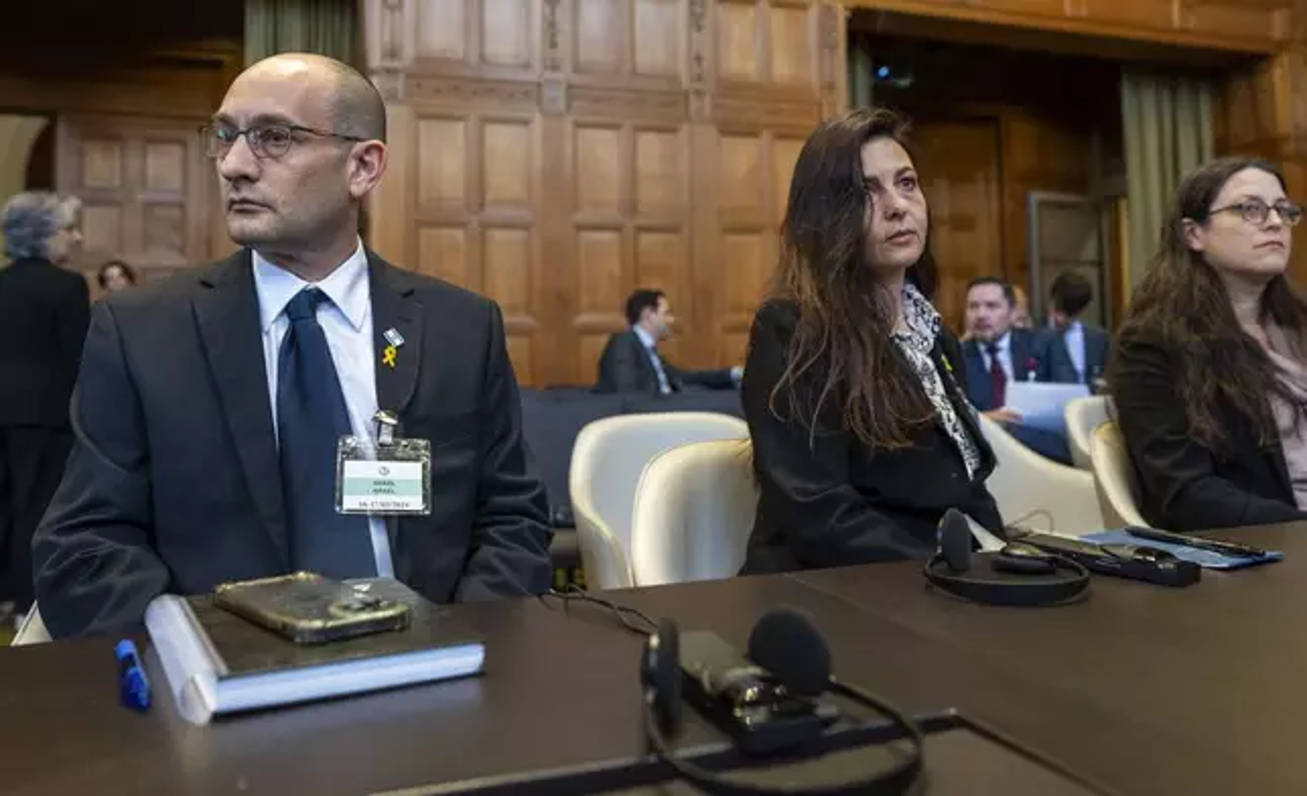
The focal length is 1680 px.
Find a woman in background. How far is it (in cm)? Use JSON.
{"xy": [855, 366], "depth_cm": 187.0}
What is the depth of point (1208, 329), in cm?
228.9
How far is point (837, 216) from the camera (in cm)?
196.3
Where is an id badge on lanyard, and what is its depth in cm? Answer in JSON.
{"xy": [382, 472], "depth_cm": 166.6}
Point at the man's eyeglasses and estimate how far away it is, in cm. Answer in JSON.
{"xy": [258, 139], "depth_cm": 174.0}
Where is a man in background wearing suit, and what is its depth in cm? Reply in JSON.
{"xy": [289, 388], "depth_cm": 168.9}
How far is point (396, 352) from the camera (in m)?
1.767
